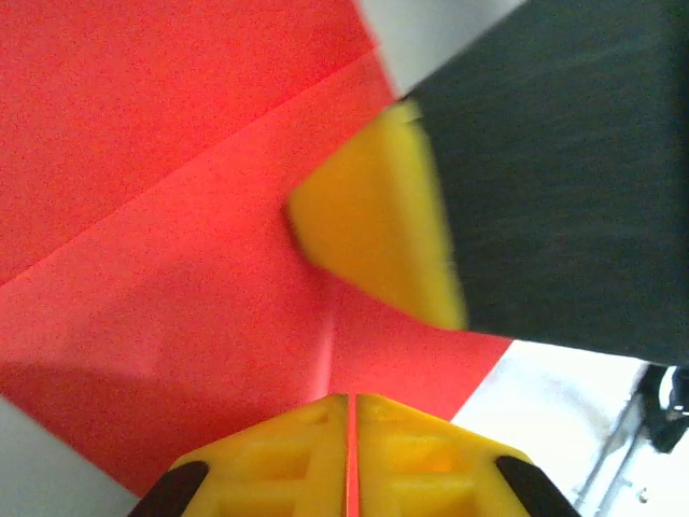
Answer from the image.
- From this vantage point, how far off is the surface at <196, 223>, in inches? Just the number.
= 3.2
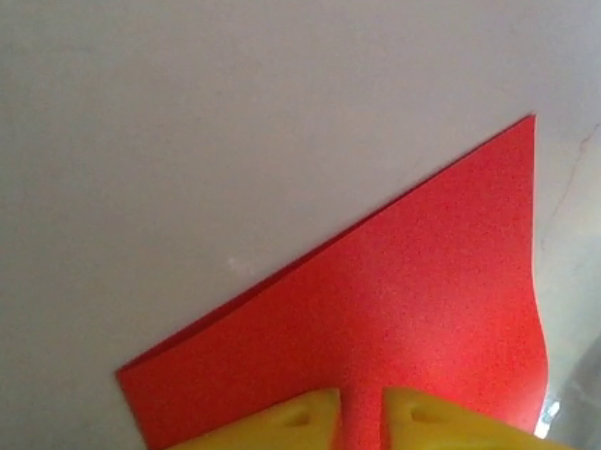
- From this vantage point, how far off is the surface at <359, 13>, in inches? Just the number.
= 3.0
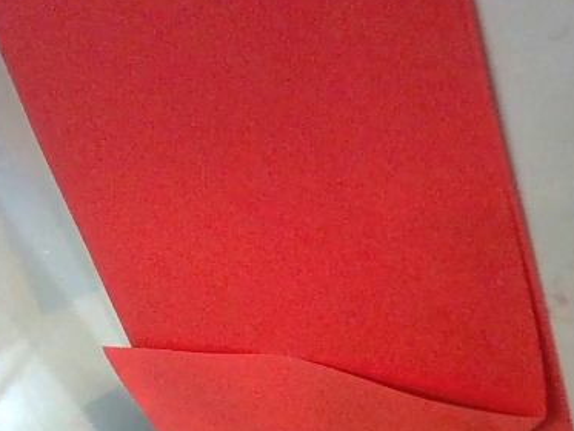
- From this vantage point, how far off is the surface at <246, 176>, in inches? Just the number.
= 3.1
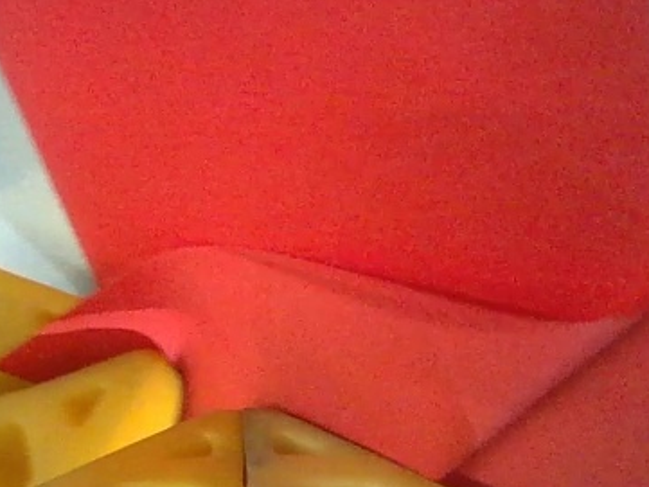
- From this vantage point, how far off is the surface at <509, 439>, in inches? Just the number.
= 2.7
